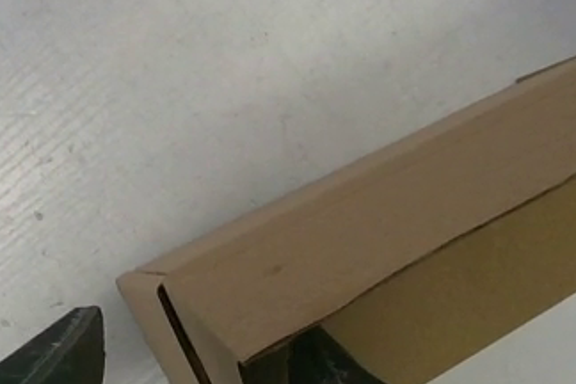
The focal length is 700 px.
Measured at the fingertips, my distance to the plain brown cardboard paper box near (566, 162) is 92 mm.
